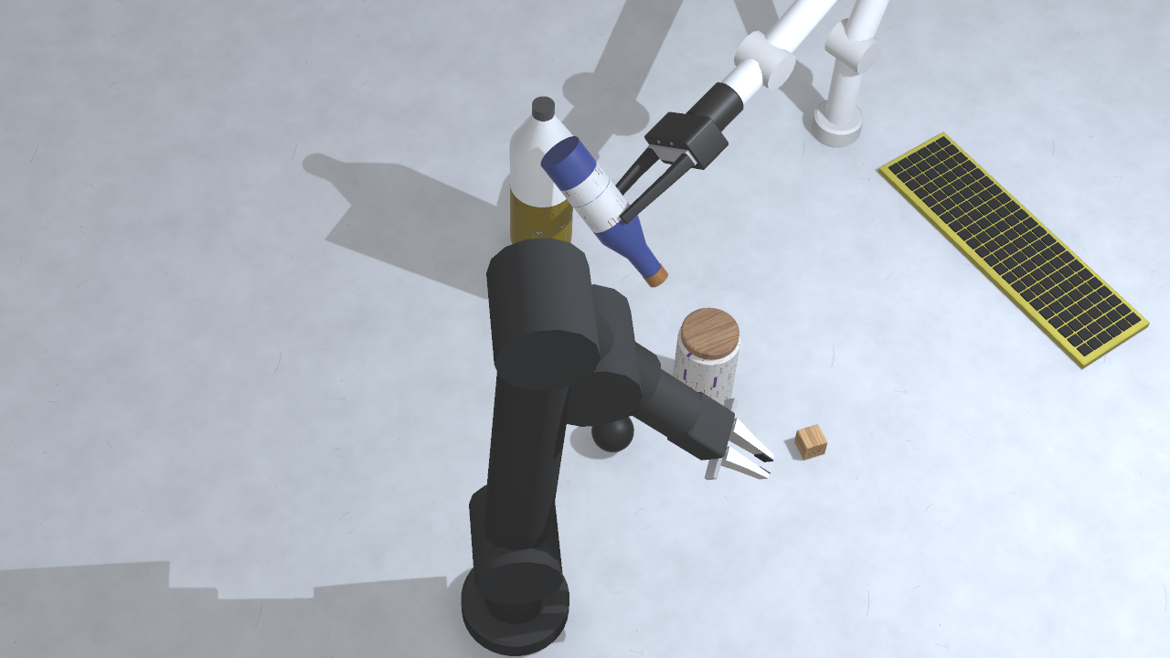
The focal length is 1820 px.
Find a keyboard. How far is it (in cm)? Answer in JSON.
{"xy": [1014, 249], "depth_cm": 262.3}
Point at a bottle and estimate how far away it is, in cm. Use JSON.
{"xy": [600, 206], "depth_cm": 233.6}
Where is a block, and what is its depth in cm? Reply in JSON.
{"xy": [811, 441], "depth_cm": 240.3}
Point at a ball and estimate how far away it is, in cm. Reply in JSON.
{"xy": [613, 435], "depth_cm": 237.8}
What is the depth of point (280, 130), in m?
2.736
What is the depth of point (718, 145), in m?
2.372
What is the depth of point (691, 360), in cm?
235.9
